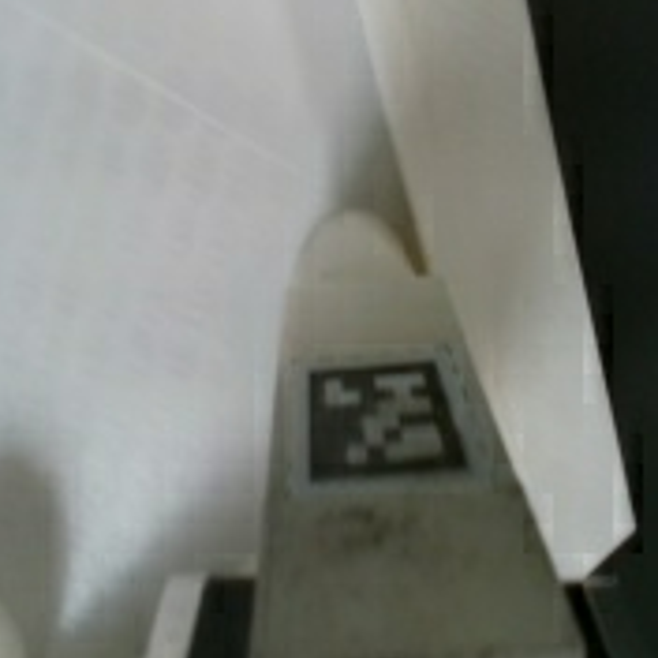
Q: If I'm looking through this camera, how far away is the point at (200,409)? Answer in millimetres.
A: 148 mm
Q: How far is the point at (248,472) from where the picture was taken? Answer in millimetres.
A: 151 mm
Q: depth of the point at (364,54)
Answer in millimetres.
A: 133 mm
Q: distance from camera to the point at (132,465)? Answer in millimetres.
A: 150 mm
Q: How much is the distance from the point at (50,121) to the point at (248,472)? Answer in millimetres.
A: 65 mm
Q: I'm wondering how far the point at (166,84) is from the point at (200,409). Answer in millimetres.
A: 45 mm
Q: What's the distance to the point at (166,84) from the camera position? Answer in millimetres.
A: 133 mm
